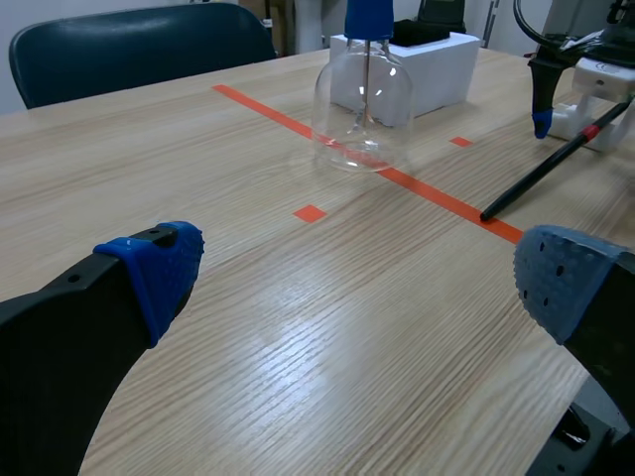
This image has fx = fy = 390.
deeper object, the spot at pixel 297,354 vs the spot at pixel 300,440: spot at pixel 297,354
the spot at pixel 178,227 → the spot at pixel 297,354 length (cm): 13
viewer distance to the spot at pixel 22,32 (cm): 48
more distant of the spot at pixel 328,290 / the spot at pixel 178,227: spot at pixel 328,290
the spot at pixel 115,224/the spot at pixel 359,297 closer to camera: spot at pixel 359,297
